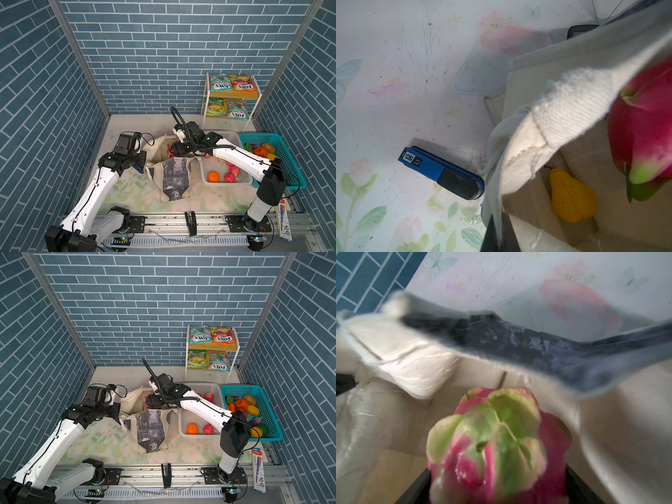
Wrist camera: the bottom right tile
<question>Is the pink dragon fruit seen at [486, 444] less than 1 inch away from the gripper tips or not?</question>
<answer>No</answer>
